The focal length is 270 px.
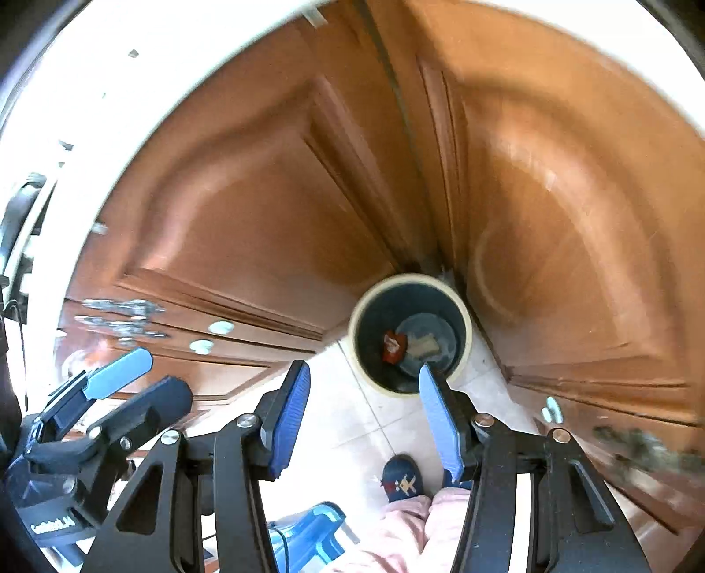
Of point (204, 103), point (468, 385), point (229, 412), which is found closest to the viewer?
point (204, 103)

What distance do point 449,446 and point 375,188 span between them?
369mm

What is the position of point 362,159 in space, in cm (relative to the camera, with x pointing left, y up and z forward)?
(-0.7, 18.0, 32.2)

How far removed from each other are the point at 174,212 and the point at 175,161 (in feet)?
0.219

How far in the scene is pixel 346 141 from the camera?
285 mm

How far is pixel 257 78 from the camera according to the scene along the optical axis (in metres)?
0.169

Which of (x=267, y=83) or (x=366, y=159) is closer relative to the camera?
(x=267, y=83)

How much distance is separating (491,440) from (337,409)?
2.403ft

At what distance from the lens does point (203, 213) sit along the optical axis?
10.60 inches

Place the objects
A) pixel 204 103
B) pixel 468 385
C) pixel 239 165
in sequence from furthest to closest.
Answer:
pixel 468 385 > pixel 239 165 > pixel 204 103

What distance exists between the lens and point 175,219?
0.250 meters

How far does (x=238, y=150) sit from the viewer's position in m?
0.227

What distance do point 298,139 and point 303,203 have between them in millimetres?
102

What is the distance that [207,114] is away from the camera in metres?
0.175

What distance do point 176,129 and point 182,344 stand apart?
0.432 meters

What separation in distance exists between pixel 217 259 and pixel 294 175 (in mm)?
160

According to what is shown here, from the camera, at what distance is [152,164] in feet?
0.589

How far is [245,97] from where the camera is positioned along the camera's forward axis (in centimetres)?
18.0

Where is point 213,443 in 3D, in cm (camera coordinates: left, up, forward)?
(4.7, -4.7, 7.2)

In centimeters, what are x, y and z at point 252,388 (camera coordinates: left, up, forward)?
(38.9, -33.0, 92.3)

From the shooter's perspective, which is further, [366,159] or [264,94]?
[366,159]

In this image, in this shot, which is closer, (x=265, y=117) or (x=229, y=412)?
(x=265, y=117)

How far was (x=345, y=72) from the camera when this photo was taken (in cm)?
20.1
